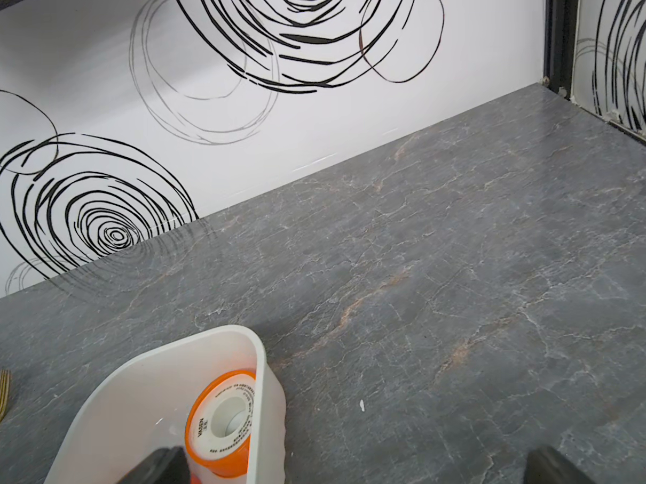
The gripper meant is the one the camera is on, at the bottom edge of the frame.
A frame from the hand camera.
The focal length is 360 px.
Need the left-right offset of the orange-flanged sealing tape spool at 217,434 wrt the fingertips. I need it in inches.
left 4.2
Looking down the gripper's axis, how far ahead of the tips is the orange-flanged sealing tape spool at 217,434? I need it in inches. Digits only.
5.1
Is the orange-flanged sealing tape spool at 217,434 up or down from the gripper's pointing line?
down
